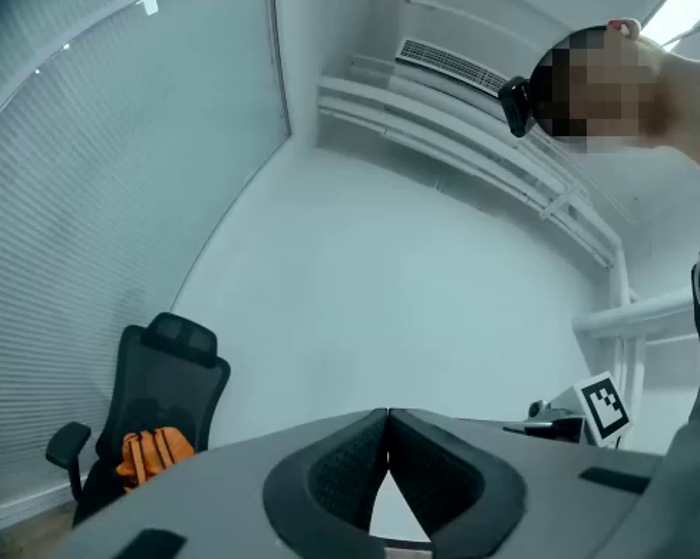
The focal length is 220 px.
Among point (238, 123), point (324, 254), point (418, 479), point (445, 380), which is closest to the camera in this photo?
point (418, 479)

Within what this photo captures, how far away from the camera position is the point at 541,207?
4.305 ft

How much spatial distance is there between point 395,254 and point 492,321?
837 mm

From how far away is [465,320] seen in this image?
50.45 inches

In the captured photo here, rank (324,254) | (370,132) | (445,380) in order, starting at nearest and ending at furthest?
(445,380) < (324,254) < (370,132)

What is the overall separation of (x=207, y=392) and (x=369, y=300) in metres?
0.991

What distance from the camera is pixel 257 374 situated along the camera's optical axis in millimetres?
1145

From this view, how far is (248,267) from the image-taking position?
1.369 metres

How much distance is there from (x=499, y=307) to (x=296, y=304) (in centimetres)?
139.6

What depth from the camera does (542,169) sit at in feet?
3.643

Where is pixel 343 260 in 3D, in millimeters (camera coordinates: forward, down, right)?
(1410, -126, -43)

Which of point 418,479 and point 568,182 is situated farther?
point 568,182

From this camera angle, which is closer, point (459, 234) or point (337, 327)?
point (337, 327)

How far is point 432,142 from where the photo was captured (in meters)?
1.375

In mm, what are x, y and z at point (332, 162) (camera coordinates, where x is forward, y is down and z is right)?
(1729, -973, -167)

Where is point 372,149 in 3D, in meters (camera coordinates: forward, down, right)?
(1.808, -1.167, 0.168)

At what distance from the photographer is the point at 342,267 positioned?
1.391 meters

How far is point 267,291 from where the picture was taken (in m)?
1.320

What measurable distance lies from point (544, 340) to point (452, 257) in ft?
3.303

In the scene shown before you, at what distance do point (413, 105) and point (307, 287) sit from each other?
4.607 feet

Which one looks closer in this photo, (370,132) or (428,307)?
(428,307)

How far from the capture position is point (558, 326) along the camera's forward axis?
1265 millimetres

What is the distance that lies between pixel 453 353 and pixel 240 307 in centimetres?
135.6
